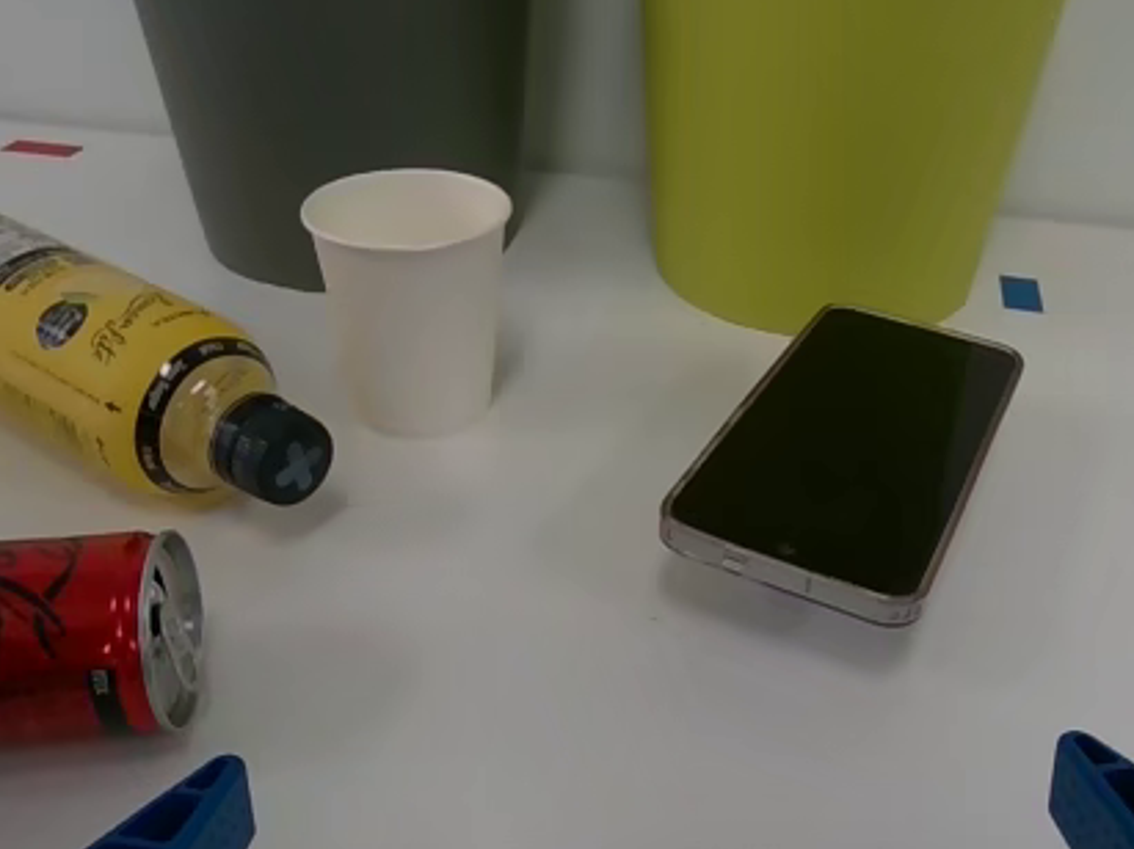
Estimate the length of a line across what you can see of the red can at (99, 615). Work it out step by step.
True size ≈ 5.0 cm
Endpoints: (99, 536), (99, 731)
Apparent size = 731 - 536 = 195 px
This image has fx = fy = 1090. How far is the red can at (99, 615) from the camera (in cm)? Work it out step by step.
Depth = focal length × true size / apparent size = 1090 × 5.0 / 195 = 27.9 cm
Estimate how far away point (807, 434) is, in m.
0.348
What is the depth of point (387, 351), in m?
0.380
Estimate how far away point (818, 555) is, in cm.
29.9
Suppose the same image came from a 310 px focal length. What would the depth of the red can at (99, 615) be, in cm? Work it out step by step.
Depth = focal length × true size / apparent size = 310 × 5.0 / 195 = 7.9 cm
